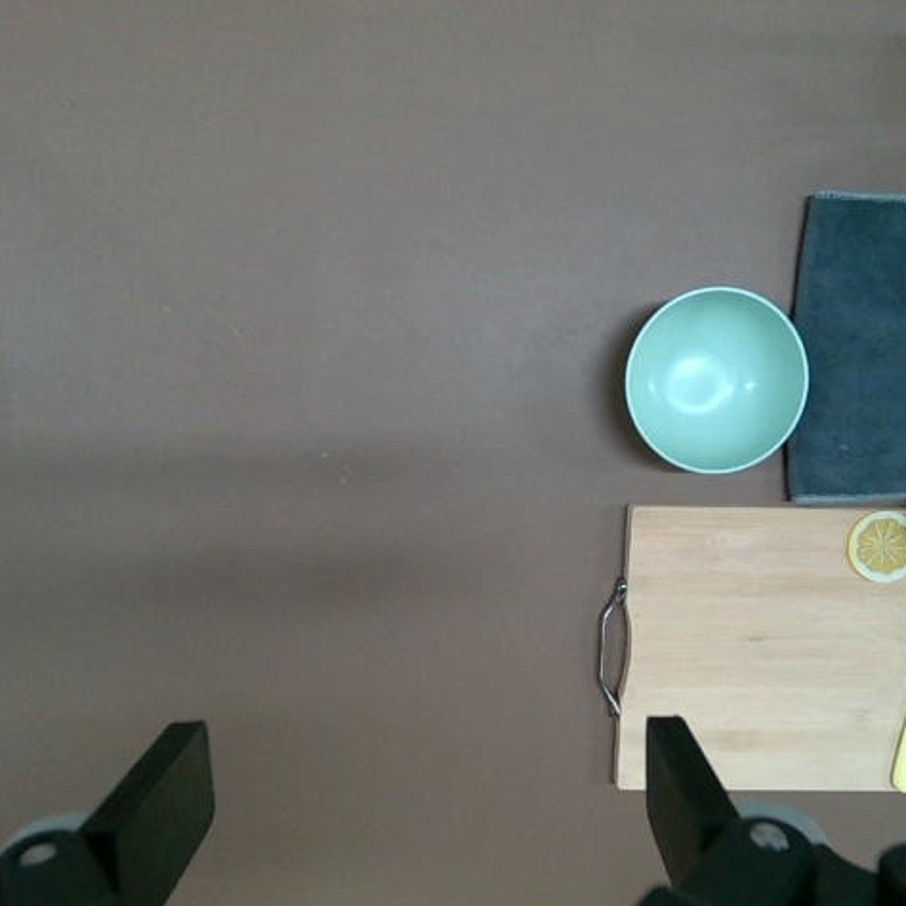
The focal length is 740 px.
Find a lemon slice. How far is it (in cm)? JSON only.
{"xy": [884, 542], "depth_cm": 58.3}
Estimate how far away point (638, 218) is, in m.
0.56
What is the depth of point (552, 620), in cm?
59.5
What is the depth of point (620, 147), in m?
0.56
